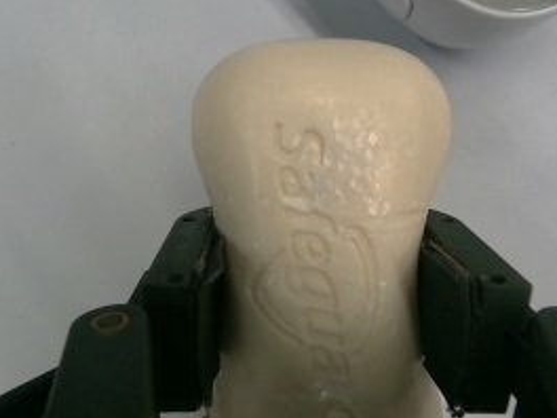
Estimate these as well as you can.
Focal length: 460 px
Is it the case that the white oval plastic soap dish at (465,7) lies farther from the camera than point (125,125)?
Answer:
no
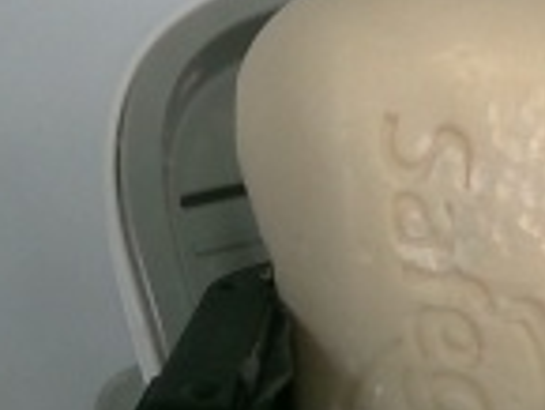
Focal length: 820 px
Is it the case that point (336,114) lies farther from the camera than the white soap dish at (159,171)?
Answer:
no
